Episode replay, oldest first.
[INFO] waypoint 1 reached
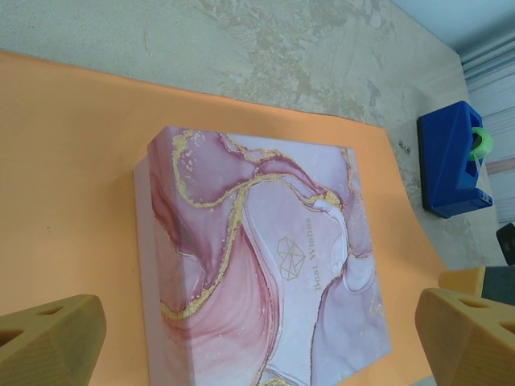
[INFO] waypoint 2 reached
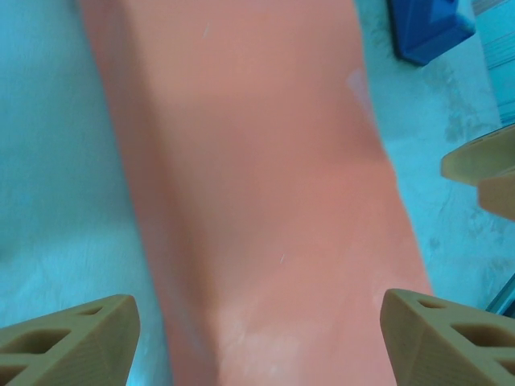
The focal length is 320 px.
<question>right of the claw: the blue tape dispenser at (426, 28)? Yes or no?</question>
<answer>Yes.</answer>
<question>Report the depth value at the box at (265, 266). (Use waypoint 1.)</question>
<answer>About 17 centimeters.</answer>
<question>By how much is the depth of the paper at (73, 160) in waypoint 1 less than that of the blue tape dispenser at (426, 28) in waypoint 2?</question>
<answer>16 centimeters.</answer>
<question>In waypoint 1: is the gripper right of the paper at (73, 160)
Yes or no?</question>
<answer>Yes.</answer>
